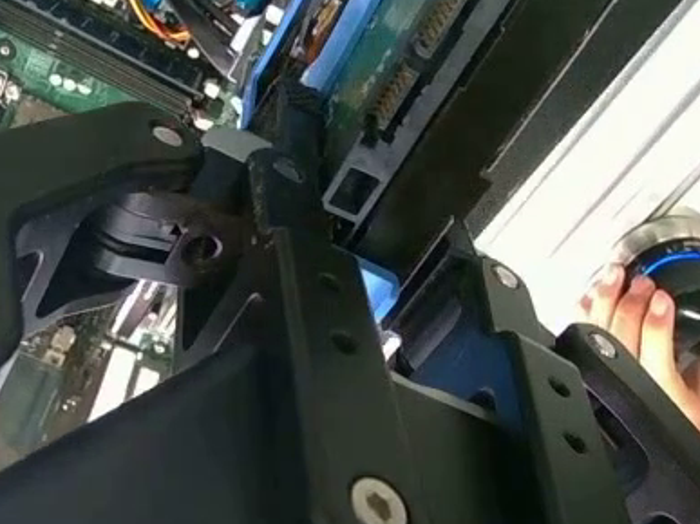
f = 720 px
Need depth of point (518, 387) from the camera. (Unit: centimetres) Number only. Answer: 9.4
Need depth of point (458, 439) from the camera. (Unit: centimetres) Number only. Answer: 8.8
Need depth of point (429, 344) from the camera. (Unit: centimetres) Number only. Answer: 12.8
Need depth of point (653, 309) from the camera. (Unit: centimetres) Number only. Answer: 43.7
